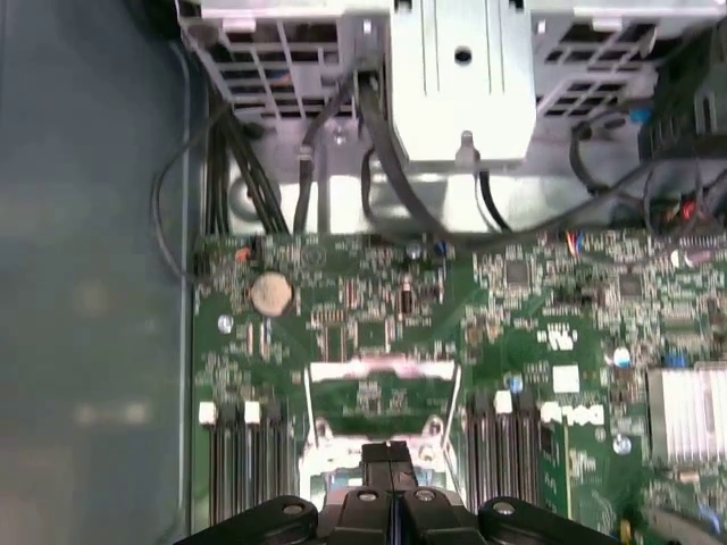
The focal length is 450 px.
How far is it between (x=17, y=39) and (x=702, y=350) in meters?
0.300

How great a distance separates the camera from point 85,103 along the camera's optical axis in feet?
0.469

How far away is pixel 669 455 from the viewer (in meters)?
0.211

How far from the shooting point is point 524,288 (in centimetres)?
22.6

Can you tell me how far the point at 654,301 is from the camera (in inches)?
8.93

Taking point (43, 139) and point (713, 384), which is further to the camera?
point (713, 384)

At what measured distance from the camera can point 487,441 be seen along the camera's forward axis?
8.55 inches

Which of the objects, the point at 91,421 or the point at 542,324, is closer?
the point at 91,421

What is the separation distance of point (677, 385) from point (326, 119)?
21.6 centimetres

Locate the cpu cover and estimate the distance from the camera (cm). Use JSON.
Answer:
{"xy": [382, 368], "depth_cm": 22.2}

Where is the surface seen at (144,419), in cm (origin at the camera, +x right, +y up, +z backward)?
(-8.5, -5.6, -17.7)

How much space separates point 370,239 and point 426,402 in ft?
0.280

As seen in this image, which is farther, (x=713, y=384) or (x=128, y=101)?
(x=713, y=384)

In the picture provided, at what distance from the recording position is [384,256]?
0.744ft

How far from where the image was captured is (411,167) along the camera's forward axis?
15.3 centimetres

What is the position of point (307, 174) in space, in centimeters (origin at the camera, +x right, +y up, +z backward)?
(-2.9, 5.6, -24.3)

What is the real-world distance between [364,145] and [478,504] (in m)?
0.191

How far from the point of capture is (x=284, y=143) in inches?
9.79
